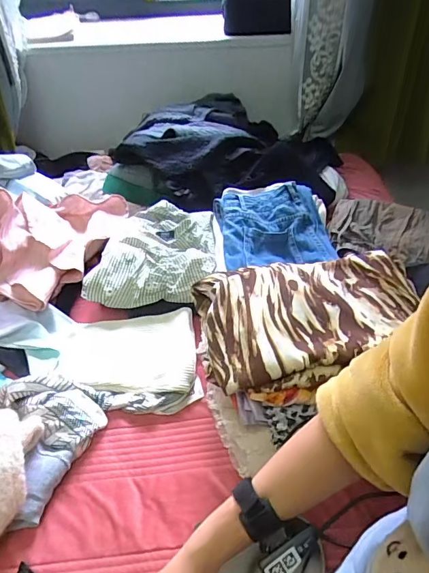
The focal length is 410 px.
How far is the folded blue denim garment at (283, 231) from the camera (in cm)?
92.2
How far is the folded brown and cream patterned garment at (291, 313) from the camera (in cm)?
66.2
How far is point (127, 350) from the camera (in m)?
0.76
